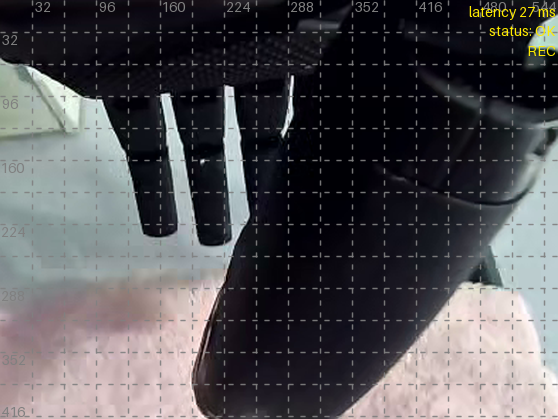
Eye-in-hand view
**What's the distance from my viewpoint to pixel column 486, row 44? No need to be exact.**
5 cm

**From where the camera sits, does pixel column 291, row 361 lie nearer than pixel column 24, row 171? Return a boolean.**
true

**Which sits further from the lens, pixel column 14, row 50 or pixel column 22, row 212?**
pixel column 22, row 212

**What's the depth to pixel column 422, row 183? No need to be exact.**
5 cm

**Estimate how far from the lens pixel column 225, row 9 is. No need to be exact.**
6 cm

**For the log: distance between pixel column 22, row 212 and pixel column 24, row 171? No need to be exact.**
3 cm

